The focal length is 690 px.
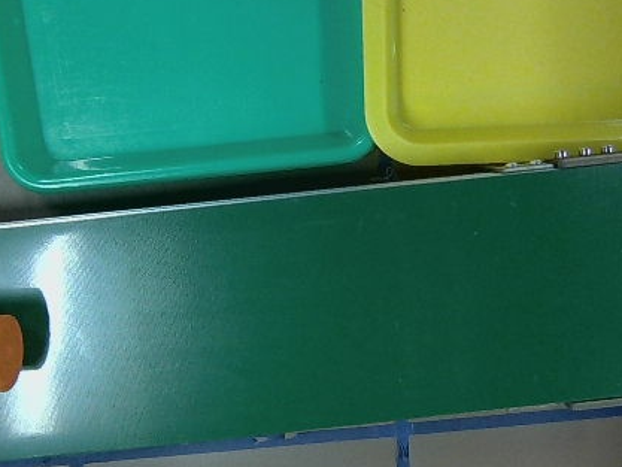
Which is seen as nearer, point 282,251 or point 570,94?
point 282,251

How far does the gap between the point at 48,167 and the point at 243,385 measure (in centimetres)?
19.8

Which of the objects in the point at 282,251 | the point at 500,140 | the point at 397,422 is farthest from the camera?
the point at 397,422

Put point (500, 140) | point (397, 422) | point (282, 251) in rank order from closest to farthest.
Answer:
point (282, 251)
point (500, 140)
point (397, 422)

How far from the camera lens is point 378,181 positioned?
48.7 cm

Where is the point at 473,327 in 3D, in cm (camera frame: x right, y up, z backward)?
(10.1, -5.8, -42.8)

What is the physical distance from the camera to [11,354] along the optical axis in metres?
0.417

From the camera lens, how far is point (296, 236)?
16.54 inches

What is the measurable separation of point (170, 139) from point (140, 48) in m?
0.063

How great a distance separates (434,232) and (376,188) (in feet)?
0.146

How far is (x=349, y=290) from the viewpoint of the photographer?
1.395ft

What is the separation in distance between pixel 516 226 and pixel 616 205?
0.062 meters

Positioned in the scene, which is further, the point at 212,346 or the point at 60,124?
the point at 60,124

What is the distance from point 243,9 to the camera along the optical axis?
1.530 feet

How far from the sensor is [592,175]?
1.363ft

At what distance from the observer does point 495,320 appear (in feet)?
1.404

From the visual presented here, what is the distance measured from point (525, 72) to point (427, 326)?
0.622ft

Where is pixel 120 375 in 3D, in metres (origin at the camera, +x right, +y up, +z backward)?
(-0.119, -0.088, -0.434)

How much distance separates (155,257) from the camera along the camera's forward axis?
0.422 meters

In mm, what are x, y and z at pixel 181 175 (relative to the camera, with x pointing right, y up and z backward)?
(-85, 38, -459)

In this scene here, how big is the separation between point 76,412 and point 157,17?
0.263 meters

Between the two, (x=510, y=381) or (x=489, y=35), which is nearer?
(x=510, y=381)

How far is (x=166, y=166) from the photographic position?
460 millimetres
